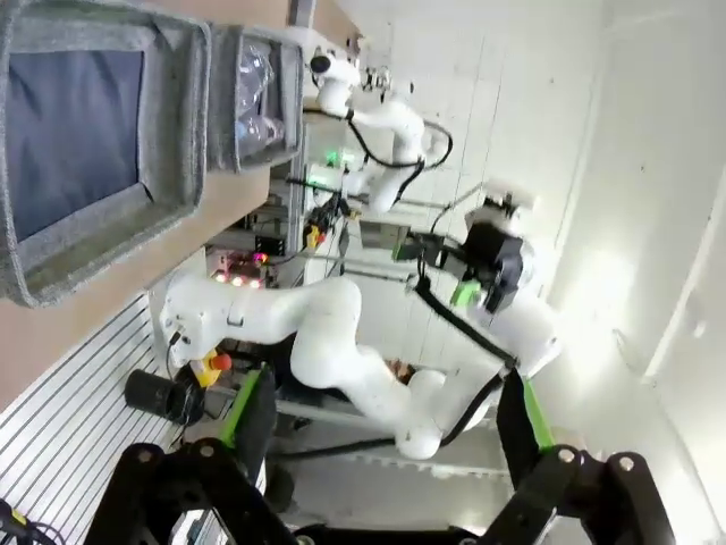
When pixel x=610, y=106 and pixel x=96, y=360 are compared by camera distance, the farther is pixel x=610, y=106.
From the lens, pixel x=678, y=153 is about 1.77 metres away.
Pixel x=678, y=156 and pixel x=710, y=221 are 0.54 metres apart.
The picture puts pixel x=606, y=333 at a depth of 2.36 metres.
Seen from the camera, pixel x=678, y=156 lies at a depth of 1.77 metres.
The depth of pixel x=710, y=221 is 1.45 metres.
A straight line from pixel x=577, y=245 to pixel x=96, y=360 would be 3.26 metres long.
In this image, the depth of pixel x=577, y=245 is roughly 3.01 metres.
